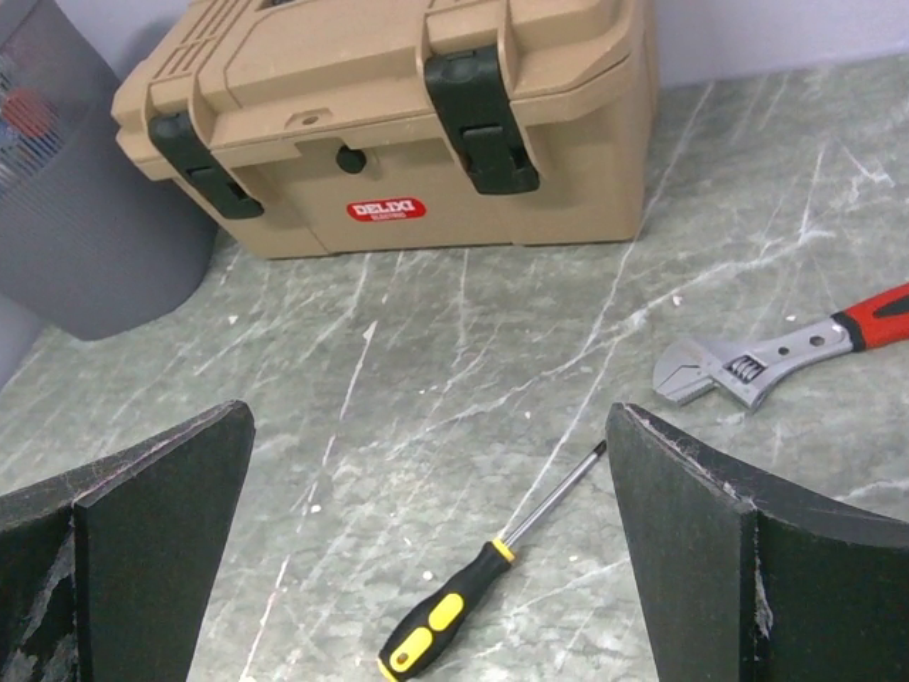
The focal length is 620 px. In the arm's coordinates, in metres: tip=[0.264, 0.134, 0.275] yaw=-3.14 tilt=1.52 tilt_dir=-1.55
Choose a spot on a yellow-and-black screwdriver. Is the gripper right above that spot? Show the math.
Yellow-and-black screwdriver: at (422, 635)
Where the gripper would land: (627, 637)
Error right in the image ≈ -0.113 m
Error up in the image ≈ 0.003 m
Image right, in the arm's axes = (cos(yaw), sin(yaw)) = (cos(-3.14), sin(-3.14)) = (-1.000, -0.002)
Image up, in the arm's axes = (-sin(yaw), cos(yaw)) = (0.002, -1.000)
Move = error right · image right + error up · image up = -0.113 · (-1.000, -0.002) + 0.003 · (0.002, -1.000) = (0.113, -0.003) m
New position = tip + move = (0.264, 0.134) + (0.113, -0.003) = (0.377, 0.131) m
Distance to move = √(0.113² + (-0.003)²) = 0.113 m
Lined up (within 0.02 m)? 0.113 ≥ 0.02, so no
